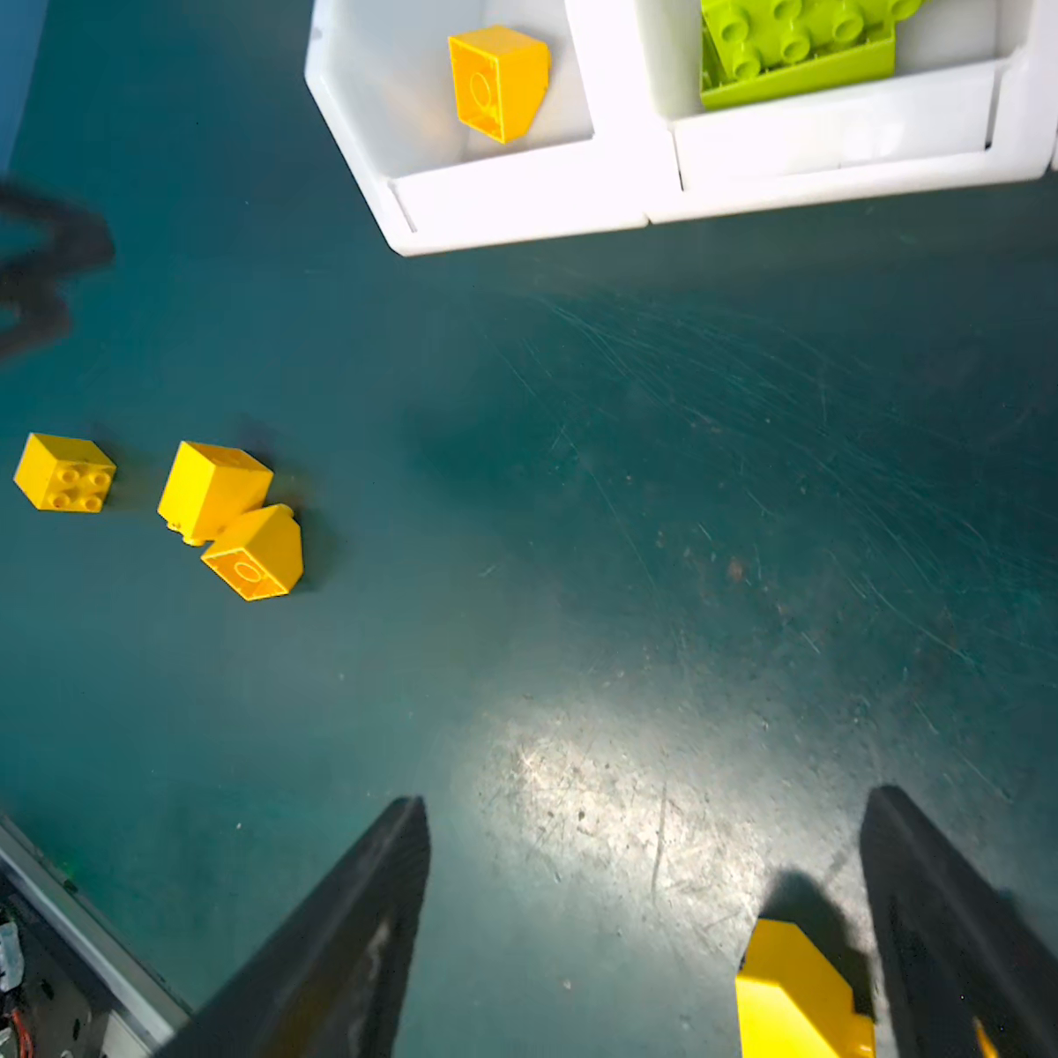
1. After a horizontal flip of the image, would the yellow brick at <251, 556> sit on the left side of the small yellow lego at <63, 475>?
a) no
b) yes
b)
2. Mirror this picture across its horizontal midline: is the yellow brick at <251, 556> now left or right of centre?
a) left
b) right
a)
